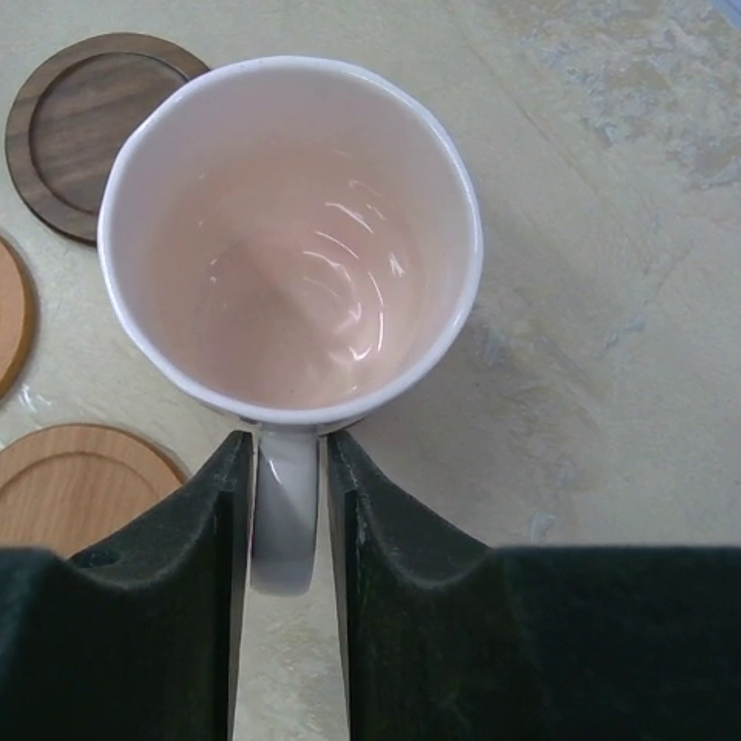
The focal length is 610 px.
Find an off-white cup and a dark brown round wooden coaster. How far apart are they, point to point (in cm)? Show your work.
Off-white cup: at (247, 104), depth ≈ 14.8 cm
Dark brown round wooden coaster: at (87, 99), depth ≈ 23.9 cm
Difference in the image plane ≈ 8.3 cm
Depth difference = 23.9 - 14.8 = 9.1 cm
Distance = √(difference in the image plane² + depth difference²) = √(8.3² + 9.1²) = 12.3 cm
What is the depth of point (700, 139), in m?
0.248
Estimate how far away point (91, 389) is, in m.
0.226
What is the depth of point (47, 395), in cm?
22.6
